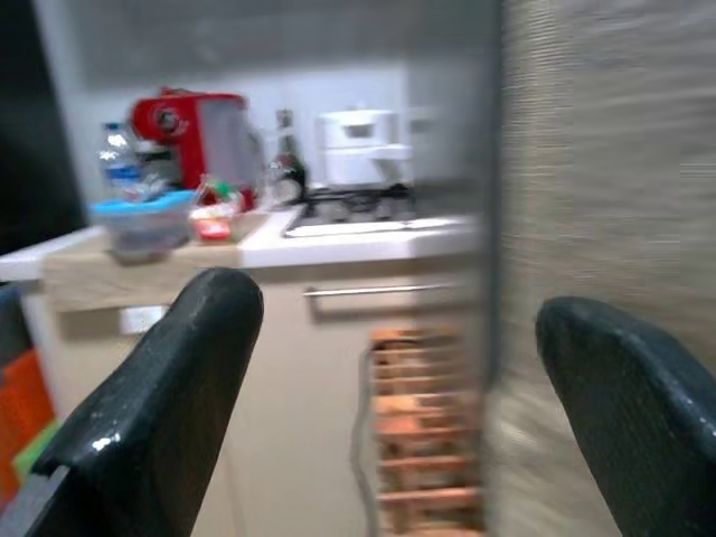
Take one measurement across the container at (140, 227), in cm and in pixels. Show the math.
True size ≈ 12.8 cm
Edge pixels: (107, 233), (188, 221)
Size in pixels = sqrt((188 - 107)^2 + (233 - 221)^2) = 82 px
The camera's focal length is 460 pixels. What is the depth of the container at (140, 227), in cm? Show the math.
Depth = focal length * true size / size in pixels = 460 * 12.8 / 82 = 71.8 cm
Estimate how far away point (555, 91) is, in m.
0.213
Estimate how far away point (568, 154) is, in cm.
22.1
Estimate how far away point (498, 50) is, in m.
0.226
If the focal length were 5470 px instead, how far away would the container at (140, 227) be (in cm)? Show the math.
Depth = focal length * true size / size in pixels = 5470 * 12.8 / 82 = 853.9 cm
